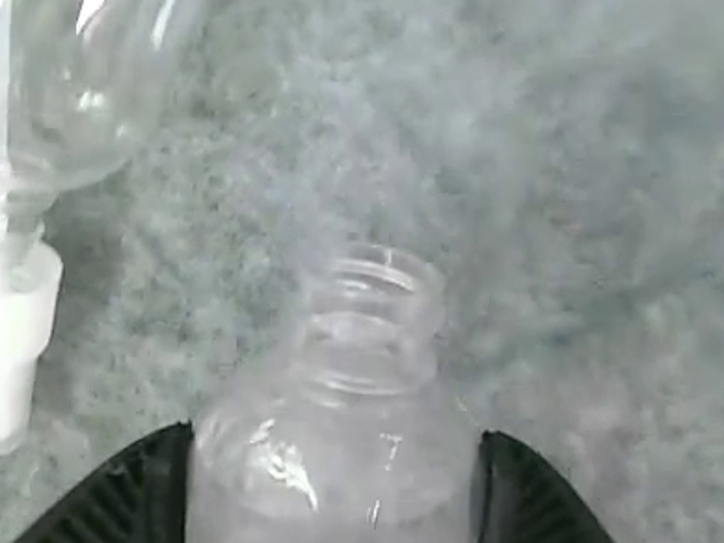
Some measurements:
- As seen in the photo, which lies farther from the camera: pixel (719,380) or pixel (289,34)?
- pixel (719,380)
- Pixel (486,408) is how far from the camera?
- 0.175m
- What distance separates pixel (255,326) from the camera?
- 0.167m
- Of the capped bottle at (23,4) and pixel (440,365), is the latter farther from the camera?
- yes
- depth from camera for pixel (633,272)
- 0.164m
